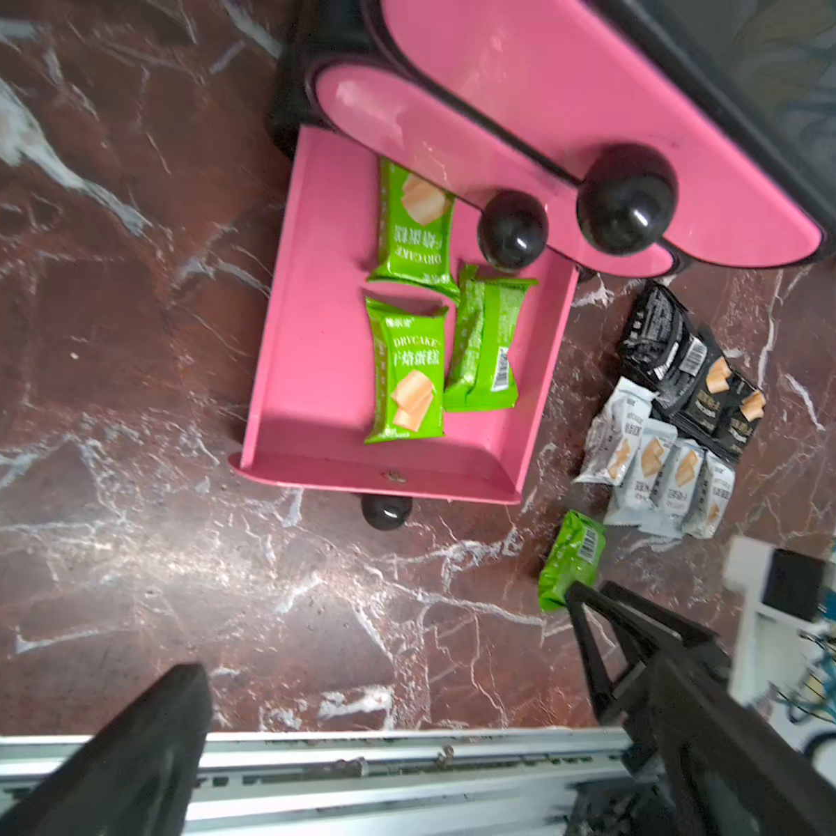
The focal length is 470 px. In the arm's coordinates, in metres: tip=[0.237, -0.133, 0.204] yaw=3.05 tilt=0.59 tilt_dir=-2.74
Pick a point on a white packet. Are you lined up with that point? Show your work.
White packet: at (618, 425)
Where the gripper would land: (268, 474)
Error right in the picture ≈ 0.259 m
Error up in the picture ≈ -0.009 m, after correcting for the viewing angle (in raw pixels, the point is above the landing spot)
Picture right, in the arm's axes = (cos(yaw), sin(yaw)) = (cos(3.05), sin(3.05)) = (-0.996, 0.091)
Picture up, in the arm's axes = (-sin(yaw), cos(yaw)) = (-0.091, -0.996)
Move = error right × picture right + error up × picture up = 0.259 × (-0.996, 0.091) + (-0.009) × (-0.091, -0.996) = (-0.257, 0.033) m
Goal = tip + move = (0.237, -0.133) + (-0.257, 0.033) = (-0.020, -0.100) m
Length of the move = √((-0.257)² + 0.033²) = 0.259 m
Lined up (within 0.02 m)? 0.259 ≥ 0.02, so no
